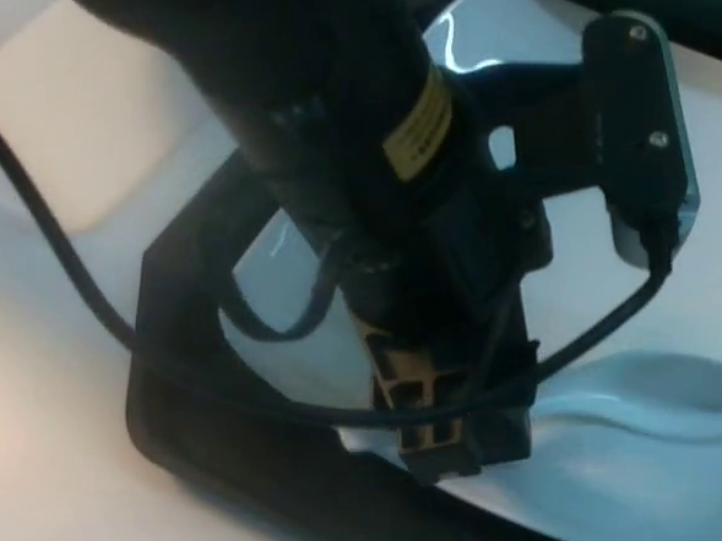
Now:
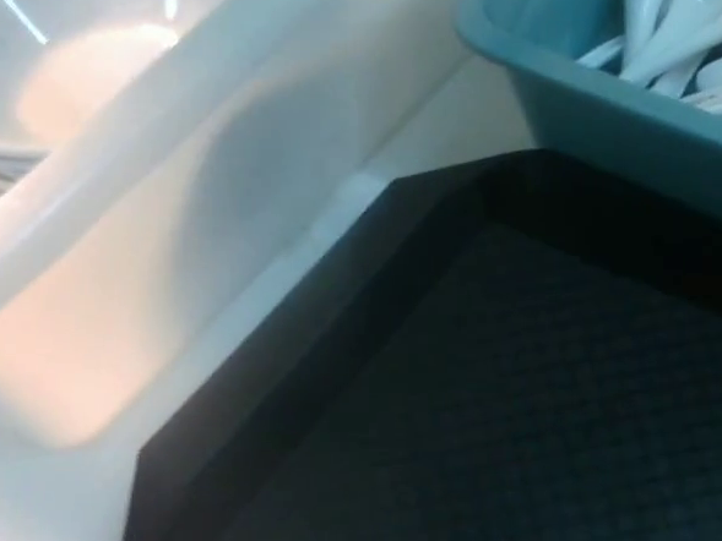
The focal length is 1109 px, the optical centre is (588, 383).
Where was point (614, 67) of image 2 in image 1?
out of view
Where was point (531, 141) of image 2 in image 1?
out of view
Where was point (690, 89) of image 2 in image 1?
out of view
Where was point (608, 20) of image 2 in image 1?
out of view
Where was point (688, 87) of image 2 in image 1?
out of view
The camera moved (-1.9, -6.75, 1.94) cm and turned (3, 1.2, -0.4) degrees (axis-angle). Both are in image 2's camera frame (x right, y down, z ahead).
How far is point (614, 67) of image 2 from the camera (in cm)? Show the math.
Match in image 1: out of view, so can't triangulate
Depth ≈ 58.5 cm
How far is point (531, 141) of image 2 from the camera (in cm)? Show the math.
Match in image 1: out of view, so can't triangulate
Depth ≈ 55.9 cm
